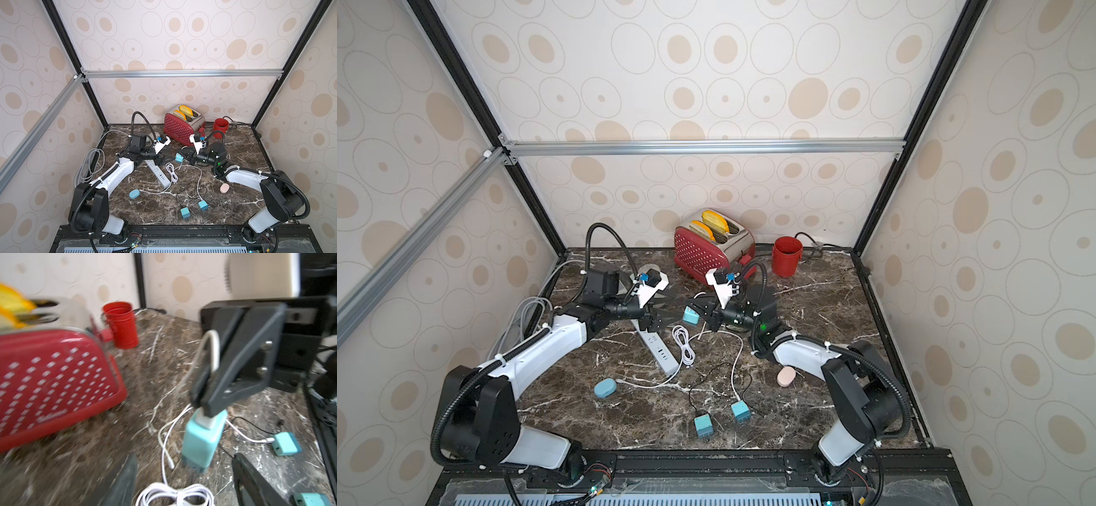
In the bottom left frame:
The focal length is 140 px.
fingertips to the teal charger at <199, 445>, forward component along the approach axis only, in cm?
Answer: About 1.1 centimeters, forward only.
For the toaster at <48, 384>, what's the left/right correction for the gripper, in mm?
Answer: 223 millimeters to the left, roughly.
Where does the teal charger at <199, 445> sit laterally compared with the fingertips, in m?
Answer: I'd say 0.012 meters to the right.
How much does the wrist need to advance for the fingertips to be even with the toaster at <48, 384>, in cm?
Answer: Approx. 14.2 centimeters.
